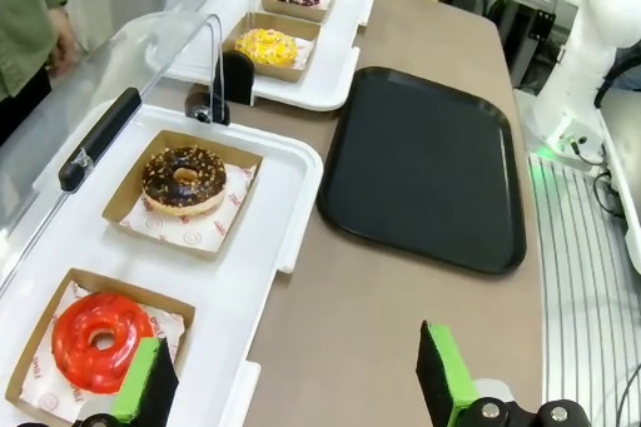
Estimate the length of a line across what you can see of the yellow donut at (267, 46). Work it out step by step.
Actual size ≈ 9.2 cm
Edge pixels: (237, 43), (297, 50)
Size in the image = √((297 − 237)² + (50 − 43)²) = 60 px
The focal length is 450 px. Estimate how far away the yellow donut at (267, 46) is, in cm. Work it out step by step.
Distance from the camera = focal length × actual size / size in the image = 450 × 9.2 / 60 = 69.0 cm
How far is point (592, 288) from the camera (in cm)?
60.9
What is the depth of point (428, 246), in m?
0.49
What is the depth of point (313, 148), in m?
0.58
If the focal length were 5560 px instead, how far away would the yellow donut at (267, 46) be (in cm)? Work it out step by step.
Distance from the camera = focal length × actual size / size in the image = 5560 × 9.2 / 60 = 852.5 cm
